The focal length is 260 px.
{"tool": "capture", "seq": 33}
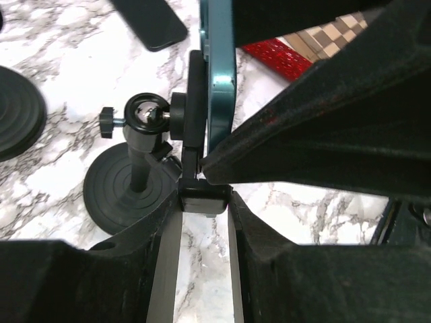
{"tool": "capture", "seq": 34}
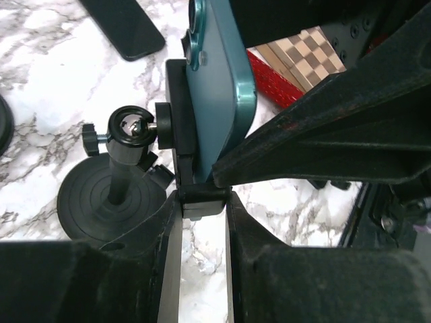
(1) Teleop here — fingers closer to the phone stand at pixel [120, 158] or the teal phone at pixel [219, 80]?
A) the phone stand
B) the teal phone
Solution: A) the phone stand
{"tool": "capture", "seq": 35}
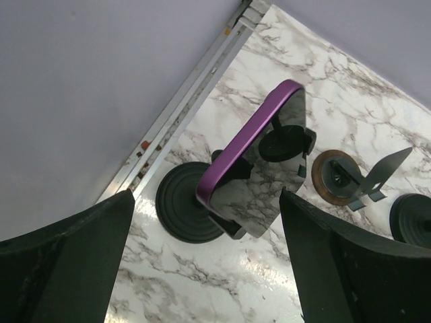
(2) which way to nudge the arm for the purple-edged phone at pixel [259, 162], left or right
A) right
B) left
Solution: A) right
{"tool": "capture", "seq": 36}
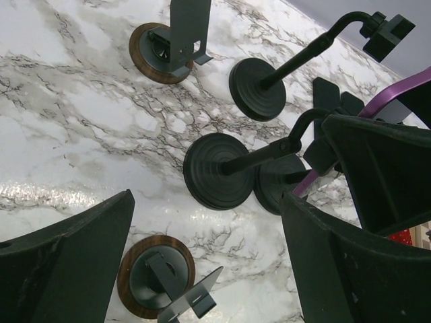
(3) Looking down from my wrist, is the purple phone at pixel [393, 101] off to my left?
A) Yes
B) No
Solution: B) No
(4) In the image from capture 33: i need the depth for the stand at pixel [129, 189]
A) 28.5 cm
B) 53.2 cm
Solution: A) 28.5 cm
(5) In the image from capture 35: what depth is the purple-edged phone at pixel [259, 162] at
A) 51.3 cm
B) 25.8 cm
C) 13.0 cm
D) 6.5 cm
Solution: C) 13.0 cm
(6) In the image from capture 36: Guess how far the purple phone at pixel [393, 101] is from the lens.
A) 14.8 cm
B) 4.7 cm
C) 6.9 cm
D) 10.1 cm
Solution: A) 14.8 cm
